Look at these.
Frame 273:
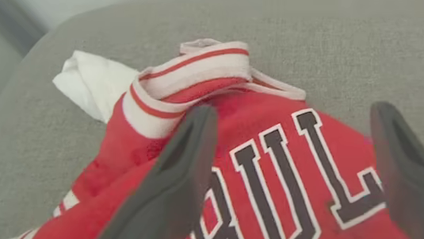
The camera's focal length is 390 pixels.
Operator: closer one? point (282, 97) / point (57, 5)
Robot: point (282, 97)
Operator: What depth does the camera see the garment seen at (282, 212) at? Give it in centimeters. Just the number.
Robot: 17.6
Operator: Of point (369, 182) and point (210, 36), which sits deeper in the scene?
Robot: point (210, 36)
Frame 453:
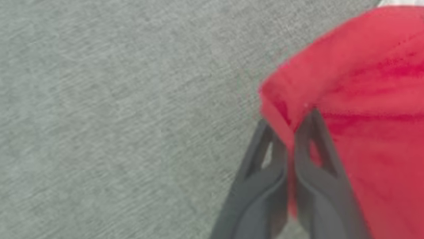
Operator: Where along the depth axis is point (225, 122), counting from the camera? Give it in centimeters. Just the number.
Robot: 16.7
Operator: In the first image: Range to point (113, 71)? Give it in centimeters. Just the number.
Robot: 26.0
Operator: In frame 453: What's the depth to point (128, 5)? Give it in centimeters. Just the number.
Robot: 18.4
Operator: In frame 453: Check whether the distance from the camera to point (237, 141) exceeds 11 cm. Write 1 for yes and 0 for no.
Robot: 1
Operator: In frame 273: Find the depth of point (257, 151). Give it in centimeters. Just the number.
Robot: 19.3
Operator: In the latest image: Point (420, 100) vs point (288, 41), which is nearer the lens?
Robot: point (420, 100)
